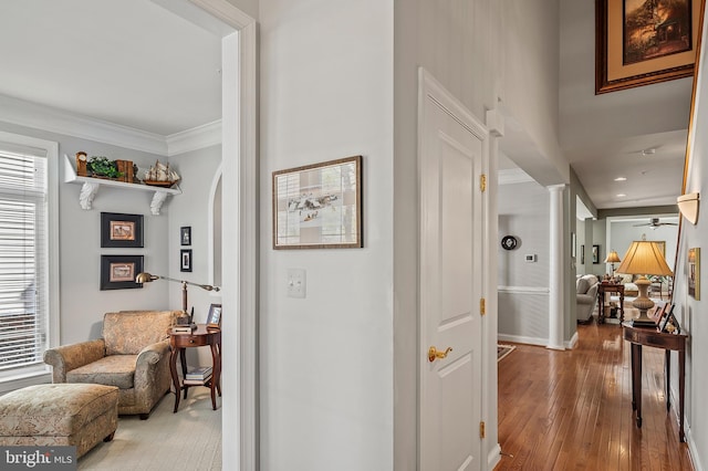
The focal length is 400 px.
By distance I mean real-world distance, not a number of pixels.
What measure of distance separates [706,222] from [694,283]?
52cm

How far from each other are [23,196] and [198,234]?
1593 mm

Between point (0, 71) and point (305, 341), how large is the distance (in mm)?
3327

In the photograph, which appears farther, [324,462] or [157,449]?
[157,449]

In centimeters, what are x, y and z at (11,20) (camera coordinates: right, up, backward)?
(-207, 130, -244)

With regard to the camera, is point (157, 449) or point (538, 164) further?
point (538, 164)

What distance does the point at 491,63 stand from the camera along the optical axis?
2588 millimetres

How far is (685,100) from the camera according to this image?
14.7 feet

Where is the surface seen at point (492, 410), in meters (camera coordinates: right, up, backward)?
(0.86, -1.09, -2.51)

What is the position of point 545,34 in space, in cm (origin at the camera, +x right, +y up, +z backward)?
(210, 220, -442)

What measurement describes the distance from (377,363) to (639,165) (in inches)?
253

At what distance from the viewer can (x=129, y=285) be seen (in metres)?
4.45

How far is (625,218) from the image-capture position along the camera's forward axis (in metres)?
11.5

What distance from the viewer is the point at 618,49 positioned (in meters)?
4.86

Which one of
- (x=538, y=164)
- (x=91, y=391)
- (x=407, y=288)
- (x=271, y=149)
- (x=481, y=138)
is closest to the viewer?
(x=407, y=288)

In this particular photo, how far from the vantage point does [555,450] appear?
2742 millimetres

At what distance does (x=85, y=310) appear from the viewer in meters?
4.12

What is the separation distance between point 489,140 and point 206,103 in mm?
2627

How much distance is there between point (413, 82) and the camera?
62.6 inches

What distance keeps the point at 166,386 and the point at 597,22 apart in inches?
251

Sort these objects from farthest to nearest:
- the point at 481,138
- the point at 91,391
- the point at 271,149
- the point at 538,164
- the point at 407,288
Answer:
the point at 538,164, the point at 91,391, the point at 481,138, the point at 271,149, the point at 407,288

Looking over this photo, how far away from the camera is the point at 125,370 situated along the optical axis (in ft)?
11.1

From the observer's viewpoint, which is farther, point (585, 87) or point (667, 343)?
point (585, 87)
